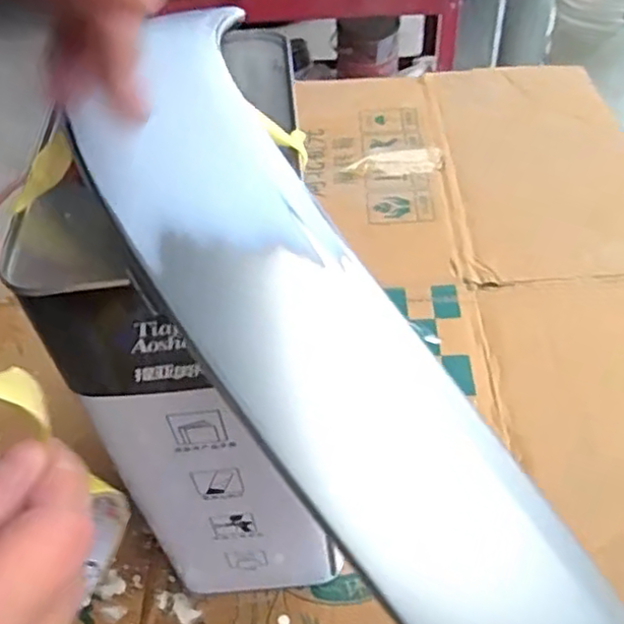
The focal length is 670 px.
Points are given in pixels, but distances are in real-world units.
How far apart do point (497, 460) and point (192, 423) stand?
12.8 centimetres

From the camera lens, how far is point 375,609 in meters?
0.381

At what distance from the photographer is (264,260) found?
0.187m

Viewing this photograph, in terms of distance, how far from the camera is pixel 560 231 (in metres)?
0.585

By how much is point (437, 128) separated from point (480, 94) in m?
0.080

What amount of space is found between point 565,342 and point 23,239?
1.337ft

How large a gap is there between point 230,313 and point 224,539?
198 millimetres

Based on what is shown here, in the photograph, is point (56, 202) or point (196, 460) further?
point (196, 460)

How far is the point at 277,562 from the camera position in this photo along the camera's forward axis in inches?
14.35

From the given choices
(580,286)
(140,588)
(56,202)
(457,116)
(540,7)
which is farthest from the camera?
(540,7)

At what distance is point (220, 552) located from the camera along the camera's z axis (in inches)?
13.89

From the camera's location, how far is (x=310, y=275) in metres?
0.190

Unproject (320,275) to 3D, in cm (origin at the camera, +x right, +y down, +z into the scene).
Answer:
(0.2, -1.0, 19.1)

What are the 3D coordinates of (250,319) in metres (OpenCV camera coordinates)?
(-0.017, 0.002, 0.183)

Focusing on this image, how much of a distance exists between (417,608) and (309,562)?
0.210 m

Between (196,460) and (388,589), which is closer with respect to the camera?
(388,589)

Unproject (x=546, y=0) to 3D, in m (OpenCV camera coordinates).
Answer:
(0.560, -0.740, 1.691)

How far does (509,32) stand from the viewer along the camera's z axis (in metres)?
1.804

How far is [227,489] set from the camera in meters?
0.305

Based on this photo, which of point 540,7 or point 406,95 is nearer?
point 406,95

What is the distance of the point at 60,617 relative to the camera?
0.564ft

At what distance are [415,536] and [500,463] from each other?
3.2 cm

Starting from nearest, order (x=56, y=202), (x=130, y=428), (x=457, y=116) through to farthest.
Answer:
(x=56, y=202)
(x=130, y=428)
(x=457, y=116)
